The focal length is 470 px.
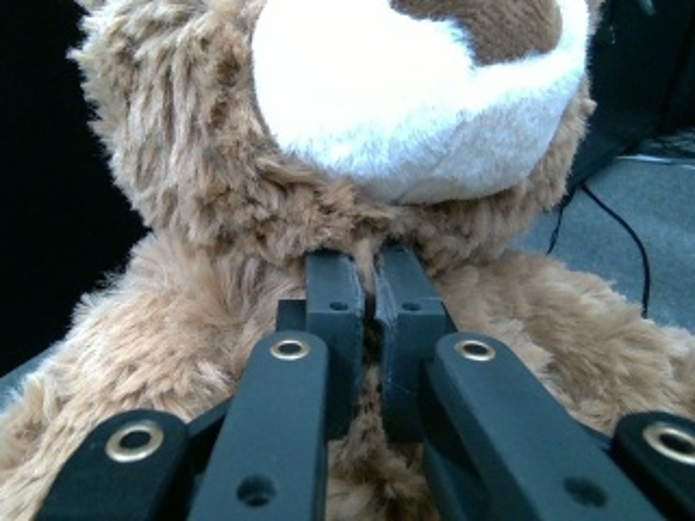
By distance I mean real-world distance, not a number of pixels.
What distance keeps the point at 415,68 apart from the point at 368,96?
12 millimetres

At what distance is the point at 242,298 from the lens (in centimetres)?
13.0

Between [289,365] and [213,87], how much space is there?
7.4 cm

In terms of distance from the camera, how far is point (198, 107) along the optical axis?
11.6 centimetres

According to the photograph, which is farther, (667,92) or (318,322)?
(667,92)

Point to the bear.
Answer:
(185, 359)

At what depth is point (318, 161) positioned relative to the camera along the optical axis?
118 mm

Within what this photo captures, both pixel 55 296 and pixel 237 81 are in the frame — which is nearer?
pixel 237 81

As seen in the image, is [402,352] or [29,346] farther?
[29,346]

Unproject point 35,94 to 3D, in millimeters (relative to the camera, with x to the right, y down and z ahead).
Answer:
(-558, -298, 803)

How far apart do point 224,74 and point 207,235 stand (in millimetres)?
42

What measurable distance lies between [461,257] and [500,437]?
92 mm

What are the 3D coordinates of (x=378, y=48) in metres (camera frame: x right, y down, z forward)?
(0.007, -0.047, 0.106)

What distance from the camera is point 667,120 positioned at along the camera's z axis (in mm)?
1786

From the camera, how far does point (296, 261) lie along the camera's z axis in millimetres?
128

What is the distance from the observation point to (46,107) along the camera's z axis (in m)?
0.821

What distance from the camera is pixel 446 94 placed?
10.5 centimetres

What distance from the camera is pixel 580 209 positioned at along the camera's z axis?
1569 mm
